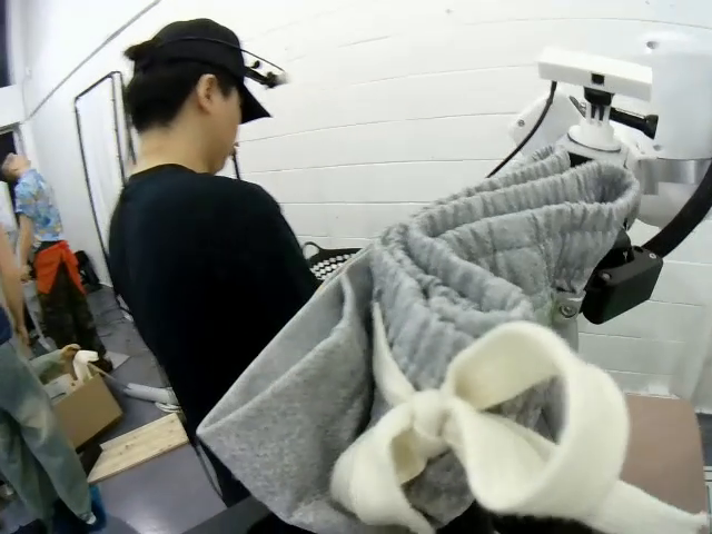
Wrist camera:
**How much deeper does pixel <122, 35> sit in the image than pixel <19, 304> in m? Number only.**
1.05

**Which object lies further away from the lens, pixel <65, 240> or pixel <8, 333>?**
pixel <65, 240>

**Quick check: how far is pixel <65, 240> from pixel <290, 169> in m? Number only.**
1.94

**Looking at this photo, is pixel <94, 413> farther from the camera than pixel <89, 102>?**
no

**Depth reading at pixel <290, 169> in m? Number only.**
2.14

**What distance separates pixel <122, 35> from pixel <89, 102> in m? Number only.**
0.89

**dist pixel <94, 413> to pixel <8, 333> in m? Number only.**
1.01

